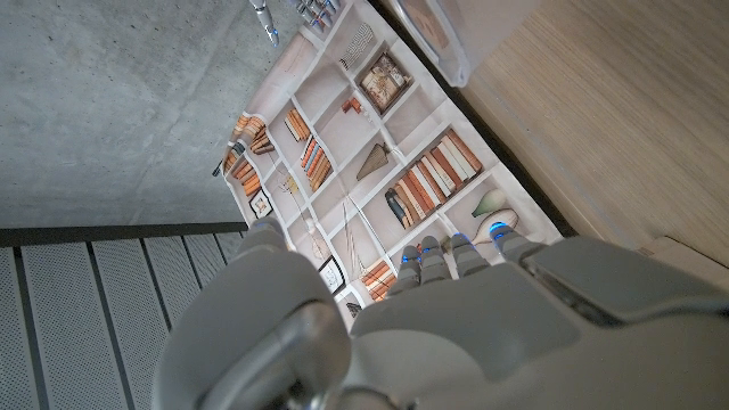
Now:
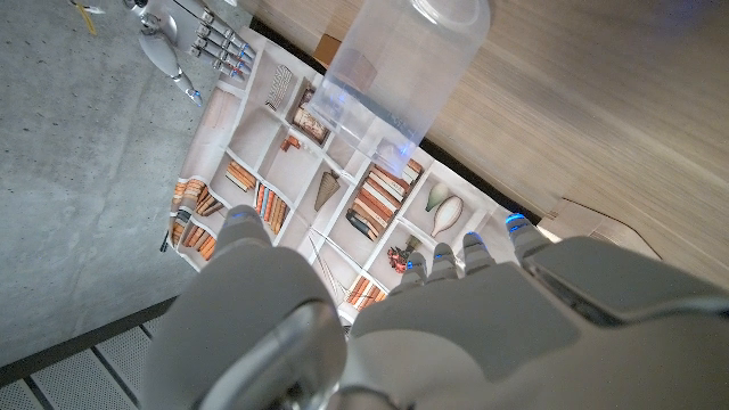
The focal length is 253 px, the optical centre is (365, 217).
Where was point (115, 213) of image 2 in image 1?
[185, 128]
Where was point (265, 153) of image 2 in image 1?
[326, 109]
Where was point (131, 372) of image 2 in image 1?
[163, 272]
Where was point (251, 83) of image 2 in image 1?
[331, 36]
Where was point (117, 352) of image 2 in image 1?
[158, 250]
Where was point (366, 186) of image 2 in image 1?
[414, 169]
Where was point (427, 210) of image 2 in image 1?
[474, 215]
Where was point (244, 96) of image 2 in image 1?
[321, 47]
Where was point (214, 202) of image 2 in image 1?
[268, 143]
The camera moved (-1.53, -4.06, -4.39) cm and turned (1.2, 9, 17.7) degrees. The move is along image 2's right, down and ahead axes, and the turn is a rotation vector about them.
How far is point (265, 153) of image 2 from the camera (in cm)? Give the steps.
In image 1: (326, 109)
Lens distortion: small, but non-square pixels can throw off triangulation
Depth by eye ≈ 87.2 cm
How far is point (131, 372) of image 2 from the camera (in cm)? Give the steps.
In image 1: (163, 272)
Lens distortion: small, but non-square pixels can throw off triangulation
Depth by eye ≈ 120.9 cm
